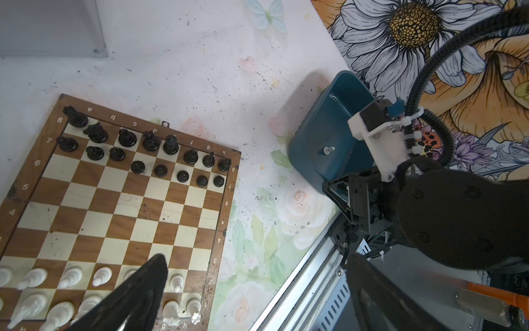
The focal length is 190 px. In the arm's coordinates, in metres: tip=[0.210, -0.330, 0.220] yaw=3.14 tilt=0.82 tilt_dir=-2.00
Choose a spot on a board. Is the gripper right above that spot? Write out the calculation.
Board: pixel (89, 215)
Where the gripper would land: (202, 232)
Error right in the picture ≈ -0.129 m
Error up in the picture ≈ 0.023 m
Picture right, in the arm's axes = (cos(yaw), sin(yaw)) = (cos(3.14), sin(3.14)) = (-1.000, 0.002)
Picture up, in the arm's axes = (-sin(yaw), cos(yaw)) = (-0.002, -1.000)
Move = error right × picture right + error up × picture up = -0.129 × (-1.000, 0.002) + 0.023 × (-0.002, -1.000) = (0.129, -0.023) m
Goal = tip + move = (0.210, -0.330) + (0.129, -0.023) = (0.339, -0.353) m
Distance to move = √(0.129² + (-0.023)²) = 0.131 m
Lined up (within 0.02 m)? 0.131 ≥ 0.02, so no
